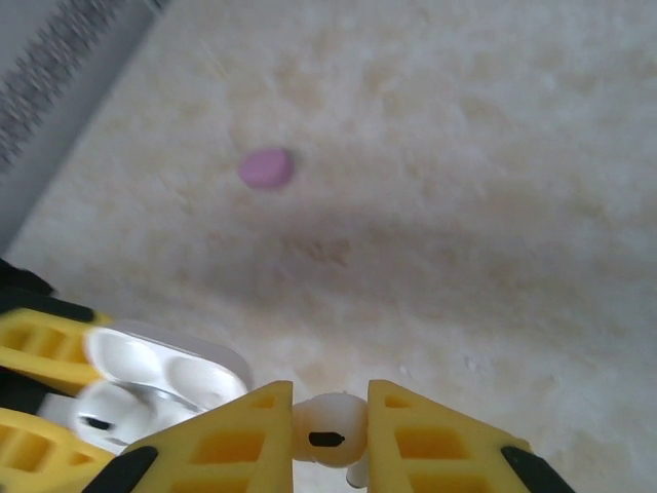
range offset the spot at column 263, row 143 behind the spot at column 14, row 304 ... 0.338 metres
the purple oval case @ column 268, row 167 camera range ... 0.429 metres
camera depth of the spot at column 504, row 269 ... 0.320 metres
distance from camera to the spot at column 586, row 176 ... 0.325 metres
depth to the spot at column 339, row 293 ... 0.366 metres
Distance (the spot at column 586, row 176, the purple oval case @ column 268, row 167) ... 0.294 metres
